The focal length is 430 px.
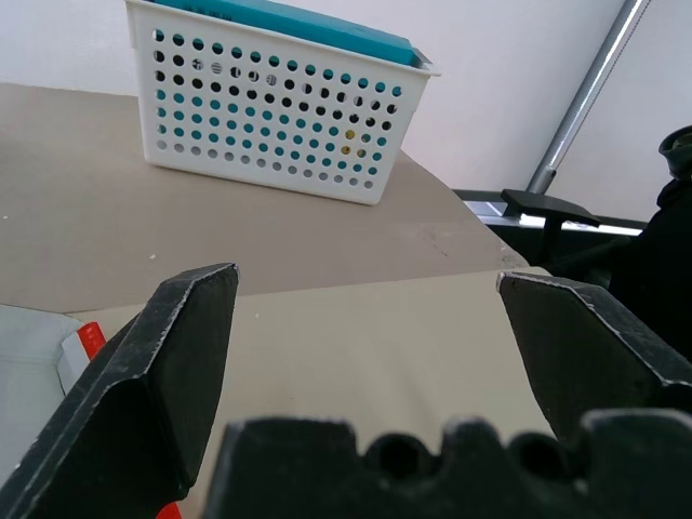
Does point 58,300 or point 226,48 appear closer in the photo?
point 58,300

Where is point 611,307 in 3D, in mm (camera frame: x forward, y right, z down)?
(70, 45, 8)

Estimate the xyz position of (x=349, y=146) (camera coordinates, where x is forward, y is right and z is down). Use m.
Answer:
(0.358, 0.007, -0.094)

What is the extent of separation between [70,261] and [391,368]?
0.576 ft

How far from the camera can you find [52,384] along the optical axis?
163 mm

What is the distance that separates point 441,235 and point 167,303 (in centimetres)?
33.1

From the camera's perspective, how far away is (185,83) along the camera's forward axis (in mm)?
310

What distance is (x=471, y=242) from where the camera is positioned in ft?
1.25

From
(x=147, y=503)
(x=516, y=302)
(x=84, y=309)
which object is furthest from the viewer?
(x=84, y=309)

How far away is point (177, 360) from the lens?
64mm

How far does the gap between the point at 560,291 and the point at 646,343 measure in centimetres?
1.6

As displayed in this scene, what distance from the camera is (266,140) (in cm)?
34.2

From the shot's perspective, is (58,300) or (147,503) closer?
(147,503)

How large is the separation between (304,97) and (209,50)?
75 millimetres

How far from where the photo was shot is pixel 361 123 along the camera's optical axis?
34.8 cm

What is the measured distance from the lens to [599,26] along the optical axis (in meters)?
0.88

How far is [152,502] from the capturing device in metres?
0.06

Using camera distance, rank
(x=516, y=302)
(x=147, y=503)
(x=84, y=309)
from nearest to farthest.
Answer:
(x=147, y=503) → (x=516, y=302) → (x=84, y=309)

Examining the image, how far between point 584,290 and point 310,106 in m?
0.30

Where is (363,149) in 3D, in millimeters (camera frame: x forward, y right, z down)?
(363, 19, -93)

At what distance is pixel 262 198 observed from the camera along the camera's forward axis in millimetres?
352

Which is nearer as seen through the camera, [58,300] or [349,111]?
[58,300]

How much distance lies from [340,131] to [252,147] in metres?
0.07
